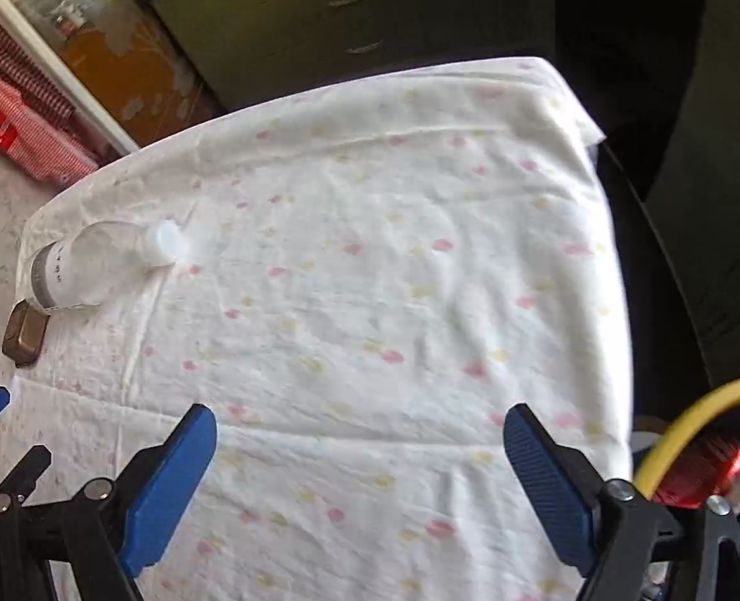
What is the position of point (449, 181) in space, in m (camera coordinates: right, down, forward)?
(0.047, -0.071, 0.221)

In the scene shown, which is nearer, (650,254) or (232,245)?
(232,245)

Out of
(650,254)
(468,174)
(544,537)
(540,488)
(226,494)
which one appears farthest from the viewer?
(650,254)

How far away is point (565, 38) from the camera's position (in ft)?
2.922

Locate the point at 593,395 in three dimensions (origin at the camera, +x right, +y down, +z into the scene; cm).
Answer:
(10.0, 4.2, 15.0)

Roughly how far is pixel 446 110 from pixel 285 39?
128.8 cm

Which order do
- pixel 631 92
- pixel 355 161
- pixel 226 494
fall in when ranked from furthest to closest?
pixel 631 92 > pixel 355 161 > pixel 226 494

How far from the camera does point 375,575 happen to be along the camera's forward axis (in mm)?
144

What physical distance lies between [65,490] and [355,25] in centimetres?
147.9

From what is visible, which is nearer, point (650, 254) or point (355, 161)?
point (355, 161)

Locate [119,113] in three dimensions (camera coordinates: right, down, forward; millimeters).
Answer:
(-698, -529, 837)

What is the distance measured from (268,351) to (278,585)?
127mm

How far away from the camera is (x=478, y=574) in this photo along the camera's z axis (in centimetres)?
13.3

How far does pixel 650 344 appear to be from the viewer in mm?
714

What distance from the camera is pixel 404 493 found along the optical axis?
0.158m

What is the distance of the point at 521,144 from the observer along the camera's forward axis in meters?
0.214

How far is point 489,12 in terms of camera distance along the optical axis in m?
1.091

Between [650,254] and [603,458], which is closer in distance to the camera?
[603,458]

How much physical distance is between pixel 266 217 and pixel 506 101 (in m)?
0.177

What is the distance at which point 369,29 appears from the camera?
3.809ft

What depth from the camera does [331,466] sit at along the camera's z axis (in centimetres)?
17.2

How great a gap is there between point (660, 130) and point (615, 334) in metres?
0.816

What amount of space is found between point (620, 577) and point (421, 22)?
1525mm
